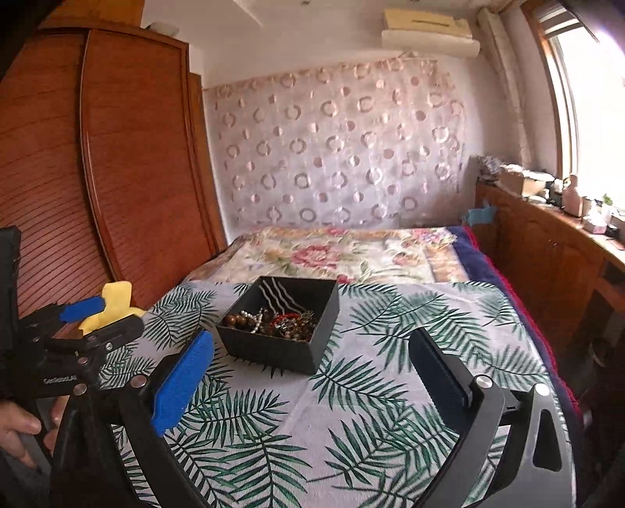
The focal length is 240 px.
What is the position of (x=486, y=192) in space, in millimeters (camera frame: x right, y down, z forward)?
(1443, -592, 1538)

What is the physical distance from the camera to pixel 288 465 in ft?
0.525

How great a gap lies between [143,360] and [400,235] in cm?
133.1

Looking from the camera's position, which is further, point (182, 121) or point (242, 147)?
point (242, 147)

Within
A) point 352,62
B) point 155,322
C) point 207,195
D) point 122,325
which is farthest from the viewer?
point 352,62

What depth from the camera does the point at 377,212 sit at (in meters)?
2.060

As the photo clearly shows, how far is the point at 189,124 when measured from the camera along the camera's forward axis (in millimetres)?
1083

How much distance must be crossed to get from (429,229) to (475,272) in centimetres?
53.1

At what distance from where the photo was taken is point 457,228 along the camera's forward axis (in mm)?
1297

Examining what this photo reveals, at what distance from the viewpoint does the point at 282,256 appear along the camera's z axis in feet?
4.158

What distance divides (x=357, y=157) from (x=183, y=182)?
55.31 inches

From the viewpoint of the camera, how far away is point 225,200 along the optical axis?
228.0cm

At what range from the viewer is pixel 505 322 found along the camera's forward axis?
0.853 feet

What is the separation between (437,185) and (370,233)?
3.206 feet

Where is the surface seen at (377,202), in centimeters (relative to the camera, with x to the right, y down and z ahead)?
(57.9, -54.2, 202.3)

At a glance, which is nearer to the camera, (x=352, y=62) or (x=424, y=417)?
(x=424, y=417)

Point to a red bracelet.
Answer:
[281, 317]

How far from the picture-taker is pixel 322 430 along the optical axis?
193mm
